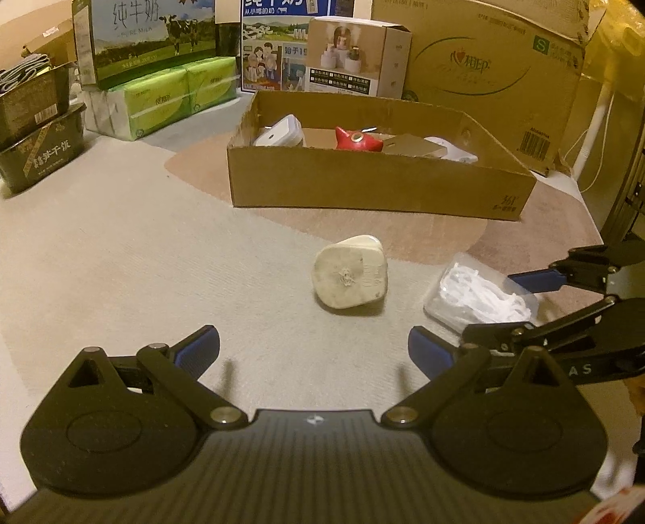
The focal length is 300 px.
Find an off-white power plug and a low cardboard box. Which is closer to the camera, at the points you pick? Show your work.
Off-white power plug: at (350, 272), depth ≈ 19.3 cm
Low cardboard box: at (379, 189), depth ≈ 27.6 cm
Comparison: 19.3 < 27.6
Closer: off-white power plug
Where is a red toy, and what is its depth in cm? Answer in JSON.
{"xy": [357, 141], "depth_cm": 26.8}
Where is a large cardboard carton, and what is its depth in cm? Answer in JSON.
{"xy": [483, 72], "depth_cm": 38.7}
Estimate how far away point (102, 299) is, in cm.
19.5
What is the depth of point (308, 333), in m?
0.195
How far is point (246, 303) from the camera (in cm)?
20.9
